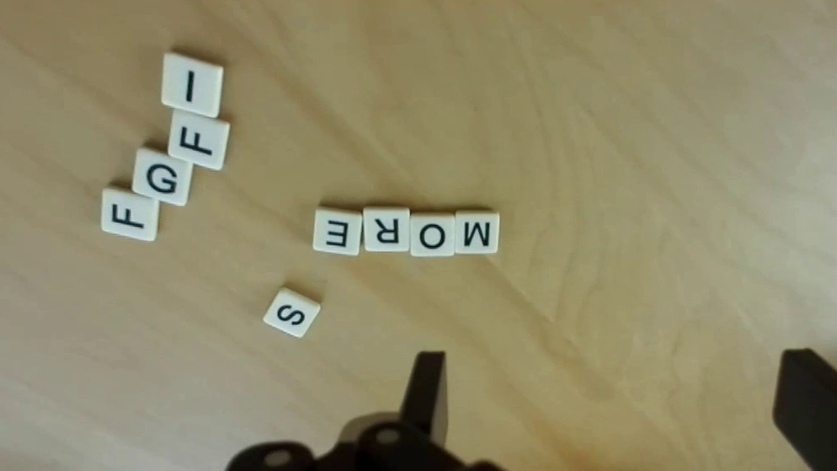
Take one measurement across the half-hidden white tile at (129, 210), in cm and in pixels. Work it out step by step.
Physical span ≈ 1.8 cm
Edge pixels: (124, 235), (134, 193)
Apparent span = √((134 − 124)² + (235 − 193)²) = 43 px
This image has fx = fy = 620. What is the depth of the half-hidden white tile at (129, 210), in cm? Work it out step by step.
Depth = focal length × physical span / apparent span = 620 × 1.8 / 43 = 26.0 cm
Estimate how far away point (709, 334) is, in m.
0.313
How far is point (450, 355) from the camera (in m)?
0.298
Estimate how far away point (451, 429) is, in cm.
32.1
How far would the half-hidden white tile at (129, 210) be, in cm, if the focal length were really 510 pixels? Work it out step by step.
Depth = focal length × physical span / apparent span = 510 × 1.8 / 43 = 21.3 cm
